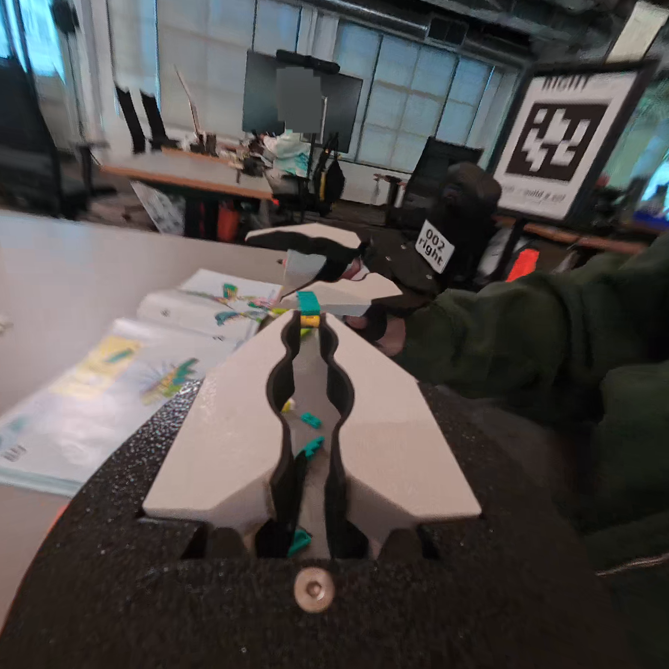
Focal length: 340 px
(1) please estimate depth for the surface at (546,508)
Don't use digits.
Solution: Seven centimetres.
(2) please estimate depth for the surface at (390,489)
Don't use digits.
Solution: Seven centimetres.
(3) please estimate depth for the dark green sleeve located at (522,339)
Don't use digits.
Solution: Thirty-six centimetres.
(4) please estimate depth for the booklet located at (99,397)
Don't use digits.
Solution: Twenty-four centimetres.
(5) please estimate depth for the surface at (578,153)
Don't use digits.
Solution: Seventy-nine centimetres.
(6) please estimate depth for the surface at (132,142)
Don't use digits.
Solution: Two hundred eighty-five centimetres.
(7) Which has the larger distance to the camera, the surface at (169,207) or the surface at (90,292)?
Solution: The surface at (169,207).
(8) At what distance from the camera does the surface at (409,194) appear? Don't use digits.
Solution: Two hundred seventy-nine centimetres.
